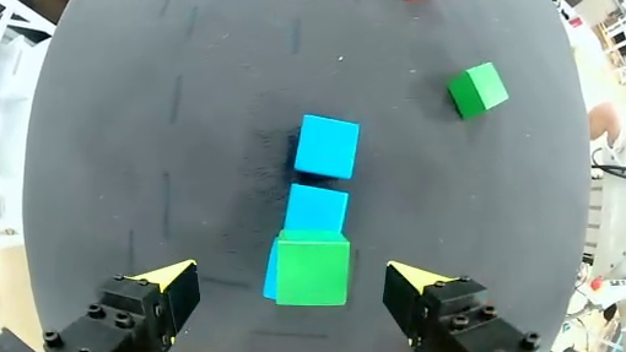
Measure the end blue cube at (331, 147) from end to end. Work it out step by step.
Actual size ~ 3.0 cm
Edge pixels: (299, 142), (355, 152)
Size in the image = sqrt((355 - 299)**2 + (152 - 142)**2) = 57 px
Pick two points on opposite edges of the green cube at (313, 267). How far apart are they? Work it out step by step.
Actual size ~ 3.0 cm
Edge pixels: (276, 267), (349, 267)
Size in the image = 349 - 276 = 73 px
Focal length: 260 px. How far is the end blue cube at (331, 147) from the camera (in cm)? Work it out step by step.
Depth = focal length * actual size / size in the image = 260 * 3.0 / 57 = 13.7 cm
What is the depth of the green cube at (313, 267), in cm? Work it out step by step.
Depth = focal length * actual size / size in the image = 260 * 3.0 / 73 = 10.7 cm
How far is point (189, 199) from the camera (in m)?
0.164
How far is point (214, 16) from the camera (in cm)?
17.1
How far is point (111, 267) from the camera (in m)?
0.163
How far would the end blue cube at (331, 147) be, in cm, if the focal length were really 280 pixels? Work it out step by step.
Depth = focal length * actual size / size in the image = 280 * 3.0 / 57 = 14.7 cm
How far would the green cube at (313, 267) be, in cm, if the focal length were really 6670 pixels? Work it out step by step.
Depth = focal length * actual size / size in the image = 6670 * 3.0 / 73 = 274.1 cm
